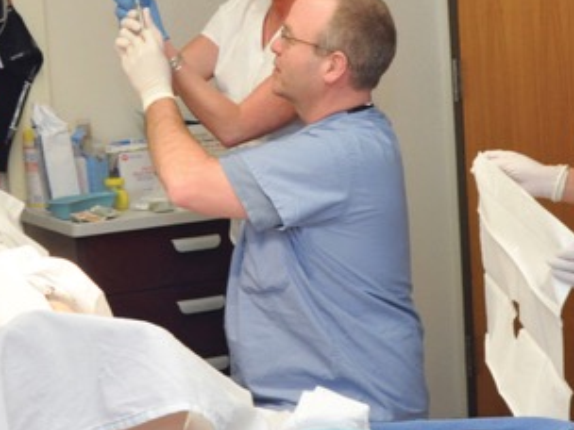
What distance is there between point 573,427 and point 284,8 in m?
1.50

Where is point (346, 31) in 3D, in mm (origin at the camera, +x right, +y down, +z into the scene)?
(94, -290, 2620)

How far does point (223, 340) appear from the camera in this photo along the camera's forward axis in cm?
376

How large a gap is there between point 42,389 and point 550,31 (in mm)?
2290

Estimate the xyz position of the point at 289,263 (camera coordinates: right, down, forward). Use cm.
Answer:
(0, 8, 263)

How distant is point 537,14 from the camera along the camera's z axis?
13.3 feet

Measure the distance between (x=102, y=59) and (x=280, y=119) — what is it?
3.69ft

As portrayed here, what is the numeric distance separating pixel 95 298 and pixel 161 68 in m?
0.40

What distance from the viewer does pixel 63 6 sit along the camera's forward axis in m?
4.03

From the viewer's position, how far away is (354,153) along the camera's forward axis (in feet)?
8.54

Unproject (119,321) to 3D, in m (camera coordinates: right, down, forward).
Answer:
(-0.21, 0.13, 2.09)

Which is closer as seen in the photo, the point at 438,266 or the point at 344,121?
the point at 344,121

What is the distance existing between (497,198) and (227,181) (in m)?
0.41

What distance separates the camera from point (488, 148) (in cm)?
430

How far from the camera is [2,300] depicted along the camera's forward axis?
8.50ft

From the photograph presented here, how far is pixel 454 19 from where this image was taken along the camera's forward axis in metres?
4.40

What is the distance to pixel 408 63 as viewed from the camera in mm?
4431

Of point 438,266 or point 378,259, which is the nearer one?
point 378,259

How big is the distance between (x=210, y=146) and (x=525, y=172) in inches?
53.2

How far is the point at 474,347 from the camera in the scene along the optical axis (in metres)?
4.49
